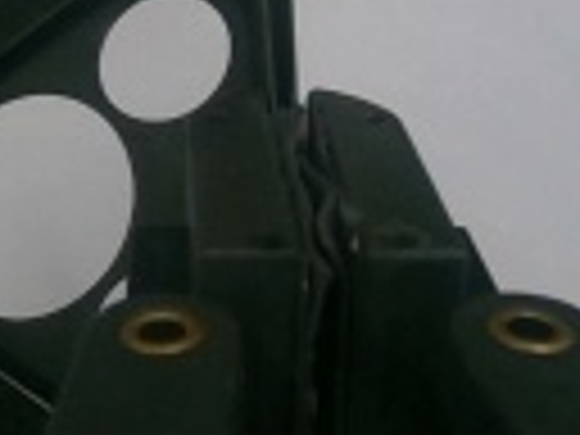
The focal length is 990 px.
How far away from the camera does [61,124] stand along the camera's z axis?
0.719 ft

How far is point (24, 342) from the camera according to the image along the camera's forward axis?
0.13 m

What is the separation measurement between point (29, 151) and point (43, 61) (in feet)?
0.22

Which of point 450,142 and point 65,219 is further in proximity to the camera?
point 450,142

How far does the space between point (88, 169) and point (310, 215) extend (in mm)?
131

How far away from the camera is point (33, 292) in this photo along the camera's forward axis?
19.8 cm

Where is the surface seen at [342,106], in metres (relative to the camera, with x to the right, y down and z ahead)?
(0.006, -0.013, 0.112)

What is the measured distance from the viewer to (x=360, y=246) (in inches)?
3.21

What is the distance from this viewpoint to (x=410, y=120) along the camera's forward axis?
0.23 meters

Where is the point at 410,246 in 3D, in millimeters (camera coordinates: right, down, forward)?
(10, 2, 82)

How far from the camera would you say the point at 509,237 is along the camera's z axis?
222 millimetres

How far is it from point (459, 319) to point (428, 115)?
16.7cm

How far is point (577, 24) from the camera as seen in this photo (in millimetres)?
259

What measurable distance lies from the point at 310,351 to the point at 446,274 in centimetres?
1.3

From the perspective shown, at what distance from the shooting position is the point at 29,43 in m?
0.15

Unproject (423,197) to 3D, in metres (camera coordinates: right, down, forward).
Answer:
(0.012, -0.002, 0.089)

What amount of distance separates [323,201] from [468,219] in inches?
5.30

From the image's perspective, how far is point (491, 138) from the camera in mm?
236

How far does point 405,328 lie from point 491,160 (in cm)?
15.6
